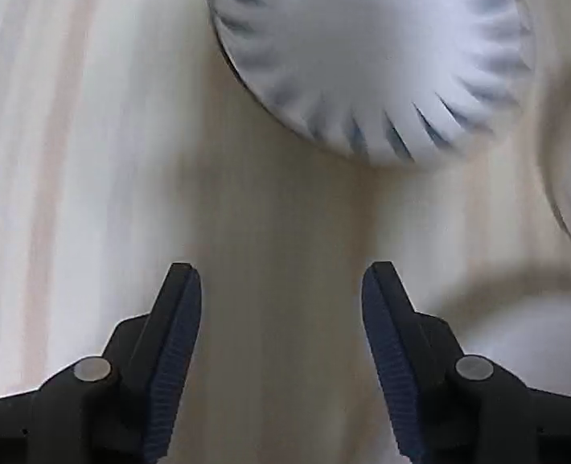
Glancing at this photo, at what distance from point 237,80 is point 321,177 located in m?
0.070

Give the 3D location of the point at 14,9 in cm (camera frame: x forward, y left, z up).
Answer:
(24.2, 16.4, 12.7)

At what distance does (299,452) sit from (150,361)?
18.2 cm

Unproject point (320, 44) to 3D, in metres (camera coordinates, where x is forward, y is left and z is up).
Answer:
(0.272, -0.021, 0.108)

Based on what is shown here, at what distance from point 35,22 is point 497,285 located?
12.30 inches

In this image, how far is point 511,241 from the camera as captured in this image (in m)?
0.277

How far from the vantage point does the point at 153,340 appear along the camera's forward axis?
93 mm

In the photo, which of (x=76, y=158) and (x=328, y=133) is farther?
(x=328, y=133)

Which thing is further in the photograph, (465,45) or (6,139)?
(465,45)

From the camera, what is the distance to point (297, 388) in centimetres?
24.6

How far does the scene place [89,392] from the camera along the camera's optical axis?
0.076 meters

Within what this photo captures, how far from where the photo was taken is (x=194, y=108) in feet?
0.834

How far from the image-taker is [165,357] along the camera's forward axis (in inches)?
3.59

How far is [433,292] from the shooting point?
0.867ft

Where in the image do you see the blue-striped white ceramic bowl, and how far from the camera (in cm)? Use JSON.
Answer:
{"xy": [371, 23], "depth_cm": 28.0}

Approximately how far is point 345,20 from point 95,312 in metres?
0.219

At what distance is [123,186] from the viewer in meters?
0.243
